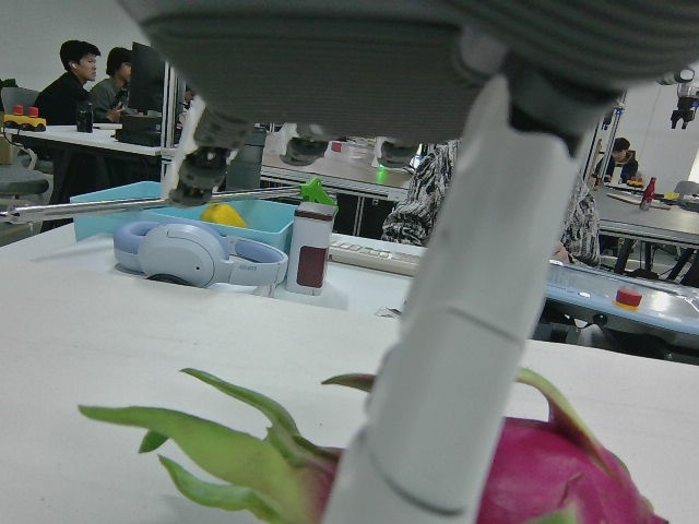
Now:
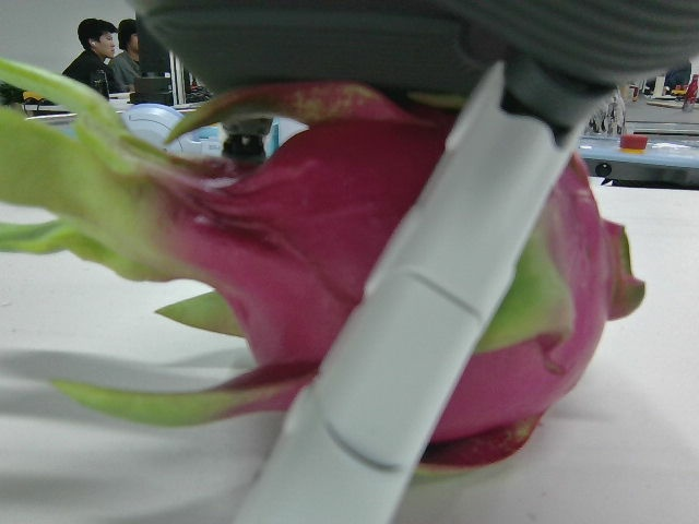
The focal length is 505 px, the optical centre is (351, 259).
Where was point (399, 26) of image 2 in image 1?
moved
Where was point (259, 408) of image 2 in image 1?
out of view
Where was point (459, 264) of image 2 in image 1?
out of view
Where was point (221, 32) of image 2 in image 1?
on the gripper
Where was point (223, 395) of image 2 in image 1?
out of view
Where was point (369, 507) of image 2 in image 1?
out of view
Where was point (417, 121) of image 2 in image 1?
out of view
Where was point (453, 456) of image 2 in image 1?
out of view
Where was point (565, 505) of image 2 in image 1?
out of view
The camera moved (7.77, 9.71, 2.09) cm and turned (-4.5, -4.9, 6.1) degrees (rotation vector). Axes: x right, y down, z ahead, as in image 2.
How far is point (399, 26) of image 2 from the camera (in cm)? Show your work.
Same point in image 1: it moved, so can't triangulate
Estimated depth ≈ 8.2 cm
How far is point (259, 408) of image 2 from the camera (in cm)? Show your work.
Same point in image 1: out of view, so can't triangulate
Estimated depth ≈ 11.9 cm
